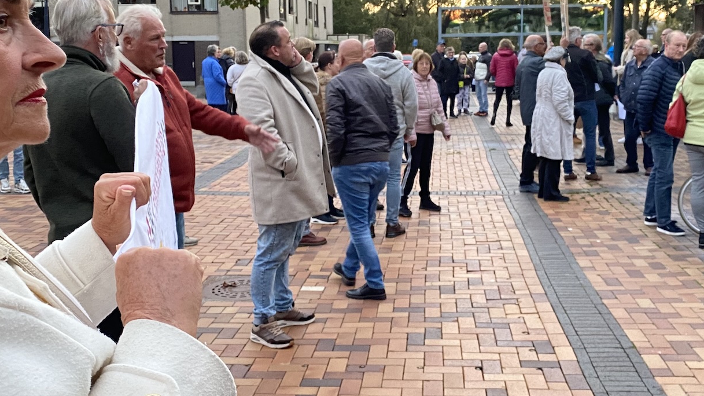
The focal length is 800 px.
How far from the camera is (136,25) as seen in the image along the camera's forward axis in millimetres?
3983

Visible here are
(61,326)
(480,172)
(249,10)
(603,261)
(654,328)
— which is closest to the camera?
(61,326)

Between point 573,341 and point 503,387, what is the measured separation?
877 millimetres

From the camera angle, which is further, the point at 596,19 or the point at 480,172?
the point at 596,19

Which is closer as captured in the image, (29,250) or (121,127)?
(121,127)

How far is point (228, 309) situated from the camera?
5.87 m

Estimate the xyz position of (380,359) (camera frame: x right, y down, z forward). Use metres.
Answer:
(0.17, 0.95, 4.82)

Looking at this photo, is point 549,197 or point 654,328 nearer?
point 654,328

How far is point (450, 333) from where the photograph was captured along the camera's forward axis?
206 inches

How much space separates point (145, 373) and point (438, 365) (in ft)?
12.3

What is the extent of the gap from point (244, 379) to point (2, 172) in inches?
310

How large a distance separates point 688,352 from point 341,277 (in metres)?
2.79

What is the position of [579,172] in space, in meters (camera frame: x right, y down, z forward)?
(3.37, -0.37, 11.73)

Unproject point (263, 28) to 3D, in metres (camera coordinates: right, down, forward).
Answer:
(-0.55, -1.06, 5.02)

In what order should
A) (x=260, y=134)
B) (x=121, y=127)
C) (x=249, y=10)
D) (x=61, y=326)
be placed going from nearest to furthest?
(x=61, y=326) → (x=121, y=127) → (x=260, y=134) → (x=249, y=10)

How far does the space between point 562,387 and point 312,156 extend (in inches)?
81.1

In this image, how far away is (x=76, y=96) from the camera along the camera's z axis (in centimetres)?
312

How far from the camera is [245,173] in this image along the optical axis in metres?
12.5

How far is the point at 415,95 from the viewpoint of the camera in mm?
8049

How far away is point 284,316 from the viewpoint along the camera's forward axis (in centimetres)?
537

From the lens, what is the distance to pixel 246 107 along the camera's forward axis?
192 inches

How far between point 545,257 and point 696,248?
4.86ft

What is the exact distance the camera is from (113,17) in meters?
3.47
